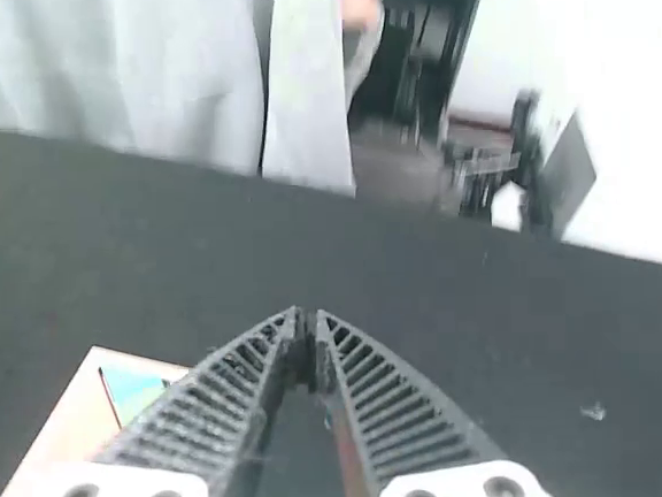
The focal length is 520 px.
- the surface at [118, 491] or the surface at [107, 216] farther away: The surface at [107, 216].
- distance from camera to the surface at [412, 283]: 45.2 cm.
- 3D dist the surface at [118, 491] to the surface at [91, 471]: 0.6 cm.
- distance from the surface at [107, 216] to the surface at [389, 456]: 45.4 cm.
